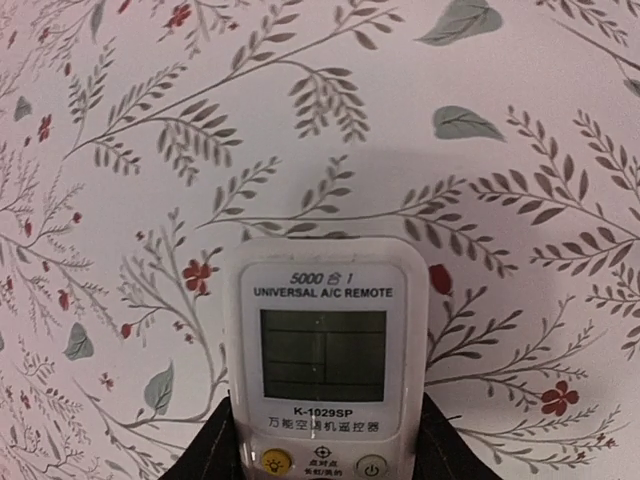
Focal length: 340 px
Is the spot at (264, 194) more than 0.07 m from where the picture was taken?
Yep.
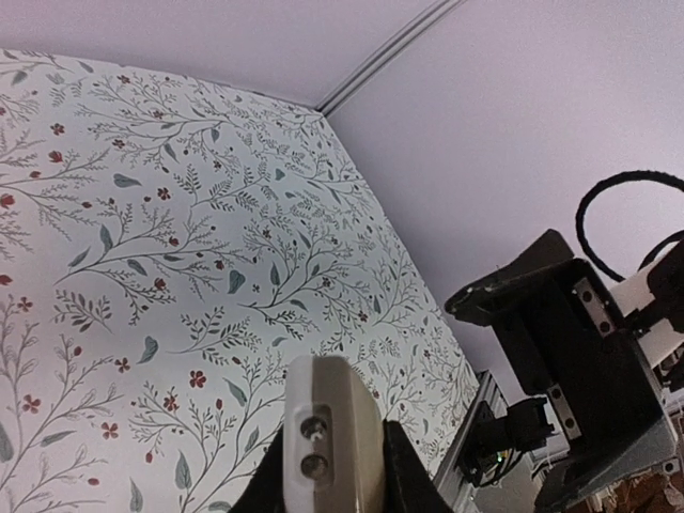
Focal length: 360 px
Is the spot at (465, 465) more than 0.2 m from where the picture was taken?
Yep.
